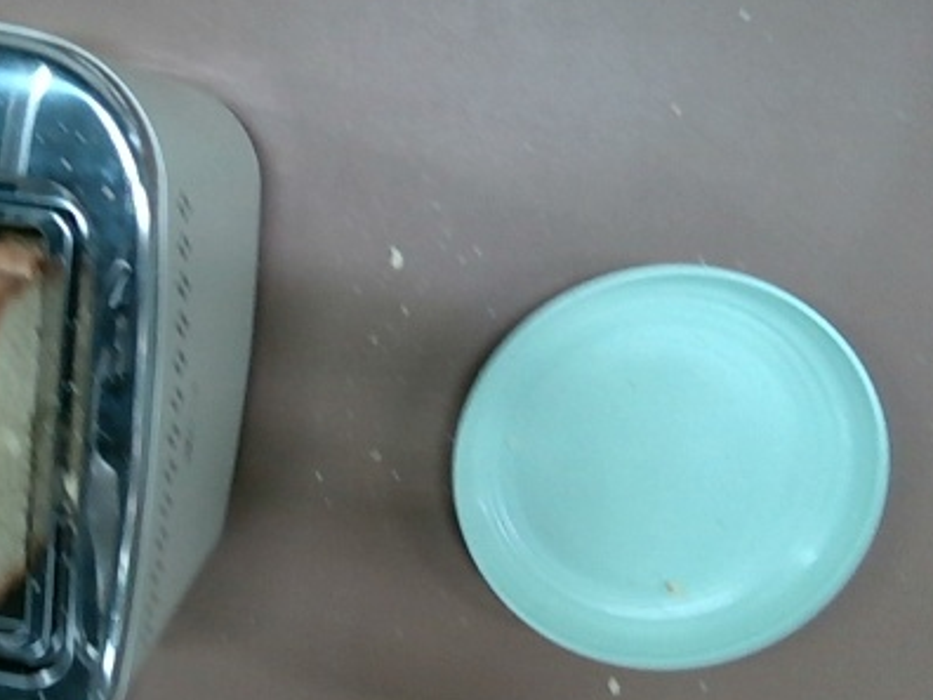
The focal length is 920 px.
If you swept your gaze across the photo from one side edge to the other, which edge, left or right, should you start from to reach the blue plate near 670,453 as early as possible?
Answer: right
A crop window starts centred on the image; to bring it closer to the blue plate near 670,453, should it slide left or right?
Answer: right
